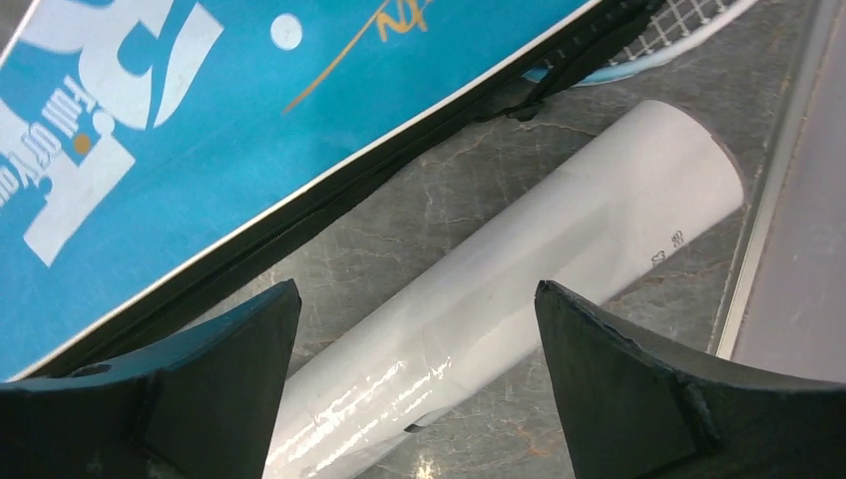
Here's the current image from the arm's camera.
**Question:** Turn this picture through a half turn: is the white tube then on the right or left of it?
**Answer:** left

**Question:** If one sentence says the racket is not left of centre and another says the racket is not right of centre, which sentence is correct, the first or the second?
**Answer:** the first

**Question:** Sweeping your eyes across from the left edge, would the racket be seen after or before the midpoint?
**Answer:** after

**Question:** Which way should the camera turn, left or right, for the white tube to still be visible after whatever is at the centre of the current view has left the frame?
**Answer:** right

